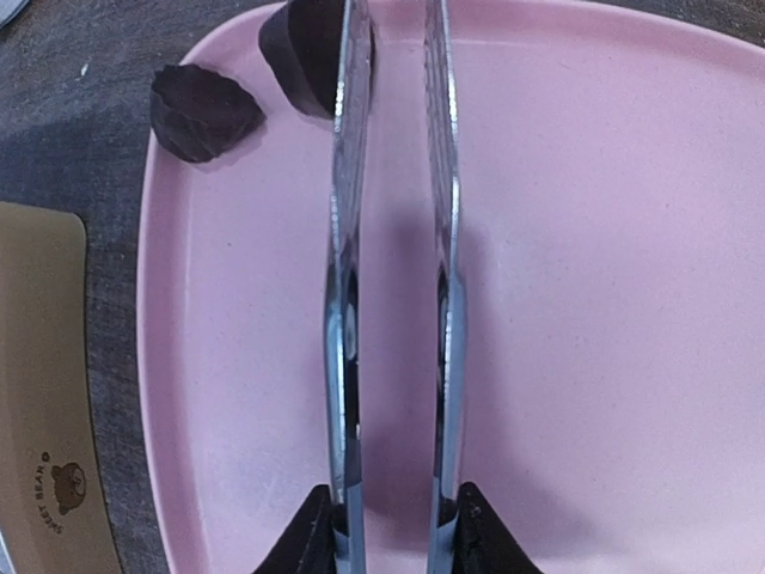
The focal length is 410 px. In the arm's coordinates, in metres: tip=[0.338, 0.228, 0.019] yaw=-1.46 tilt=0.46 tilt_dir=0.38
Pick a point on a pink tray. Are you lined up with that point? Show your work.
Pink tray: at (612, 128)
Where the gripper would land: (397, 490)
Gap right in the picture ≈ 0.059 m
Gap up in the picture ≈ 0.095 m
Picture right, in the arm's axes = (cos(yaw), sin(yaw)) = (cos(-1.46), sin(-1.46)) = (0.111, -0.994)
Picture up, in the arm's axes = (-sin(yaw), cos(yaw)) = (0.994, 0.111)
Move = gap right * picture right + gap up * picture up = 0.059 * (0.111, -0.994) + 0.095 * (0.994, 0.111) = (0.101, -0.048) m
New position = tip + move = (0.338, 0.228) + (0.101, -0.048) = (0.439, 0.180) m
Length of the move = sqrt(0.101^2 + (-0.048)^2) = 0.112 m
Lined up (within 0.02 m)? 0.112 >= 0.02, so no
